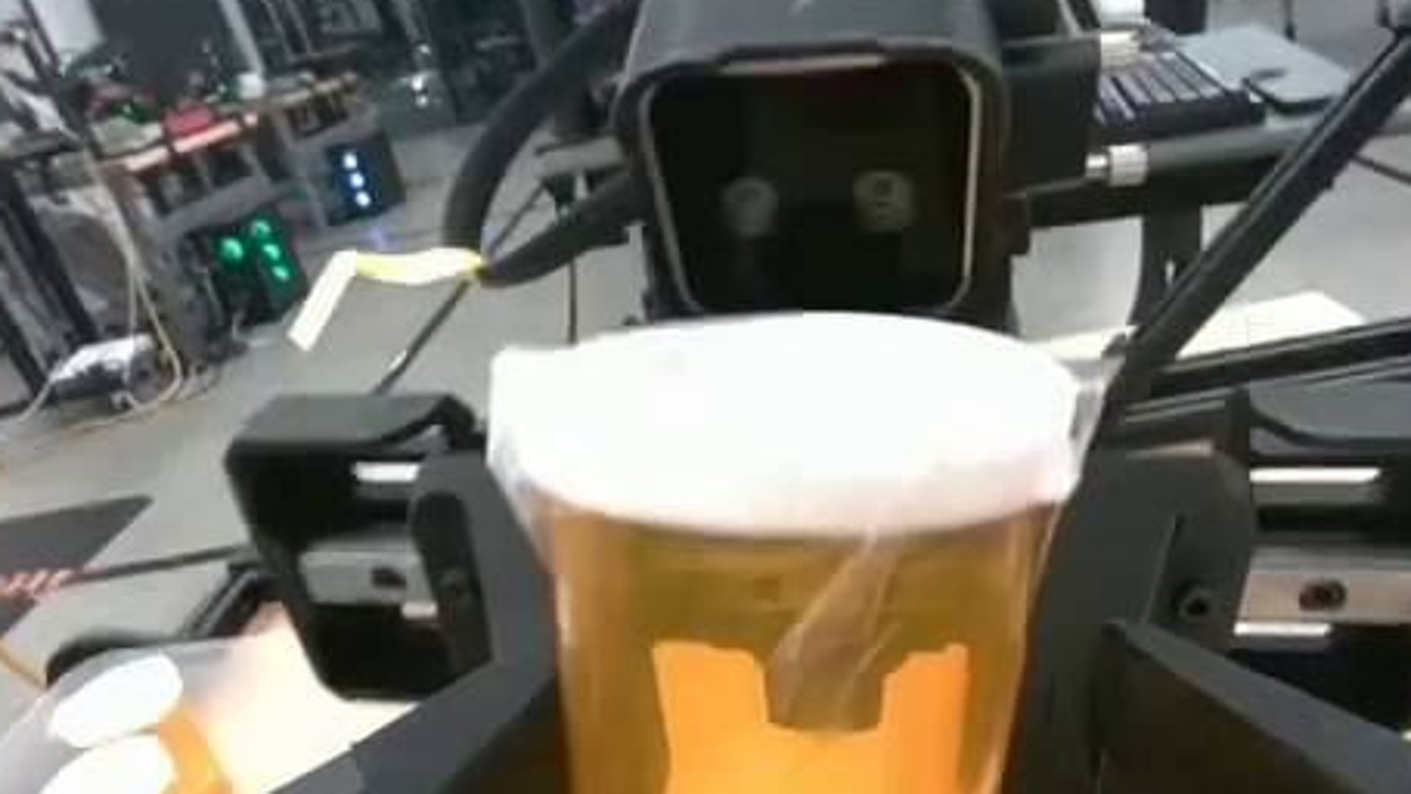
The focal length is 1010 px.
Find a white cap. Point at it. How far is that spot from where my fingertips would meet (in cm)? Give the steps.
Where the fingertips would meet: at (854, 672), depth ≈ 11.0 cm
White cap: at (804, 423), depth ≈ 6.8 cm
Forward = object depth - fingertip depth = 6.8 - 11.0 = -4.2 cm
Right of the fingertips ≈ -0.7 cm
Down from the fingertips ≈ -2.4 cm
Distance = √(forward² + right² + down²) = √((-4.2)² + (-0.7)² + (-2.4)²) = 4.9 cm
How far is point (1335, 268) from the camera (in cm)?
269.2
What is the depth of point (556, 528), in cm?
7.2
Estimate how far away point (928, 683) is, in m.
0.073
